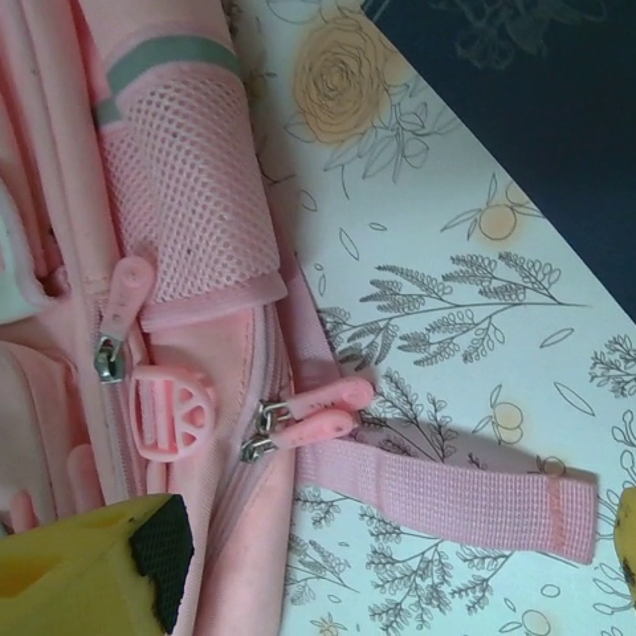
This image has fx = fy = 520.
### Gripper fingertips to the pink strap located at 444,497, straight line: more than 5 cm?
yes

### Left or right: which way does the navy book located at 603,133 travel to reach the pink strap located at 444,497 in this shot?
left

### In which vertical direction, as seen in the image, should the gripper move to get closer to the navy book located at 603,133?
up

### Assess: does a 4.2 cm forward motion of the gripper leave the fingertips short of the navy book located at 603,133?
yes

